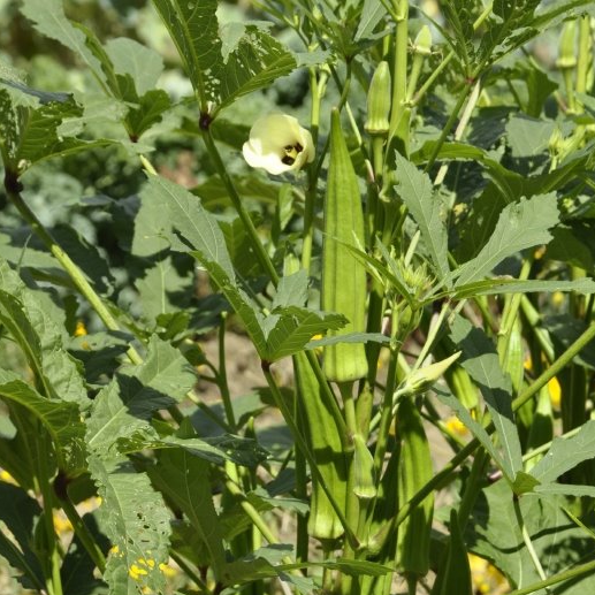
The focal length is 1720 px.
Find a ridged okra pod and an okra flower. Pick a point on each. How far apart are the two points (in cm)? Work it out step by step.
Ridged okra pod: pixel (343, 259), depth ≈ 109.3 cm
Okra flower: pixel (279, 144), depth ≈ 110.5 cm
Difference across the image ≈ 8.5 cm
Depth difference = 110.5 - 109.3 = 1.2 cm
Straight-line distance = √(difference across the image² + depth difference²) = √(8.5² + 1.2²) = 8.6 cm
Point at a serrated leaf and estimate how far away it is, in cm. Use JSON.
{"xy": [130, 544], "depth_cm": 97.5}
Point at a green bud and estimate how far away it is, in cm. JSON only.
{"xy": [379, 101], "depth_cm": 106.9}
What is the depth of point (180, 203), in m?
1.046
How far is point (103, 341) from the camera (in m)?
1.215
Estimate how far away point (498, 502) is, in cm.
126.5
